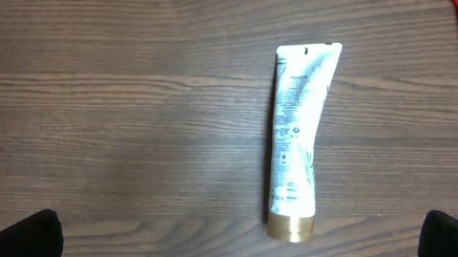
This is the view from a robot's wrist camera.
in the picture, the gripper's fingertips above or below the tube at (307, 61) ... below
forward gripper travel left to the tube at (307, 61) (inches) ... 11.3
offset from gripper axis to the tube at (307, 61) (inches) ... right 3.1 and down 1.8
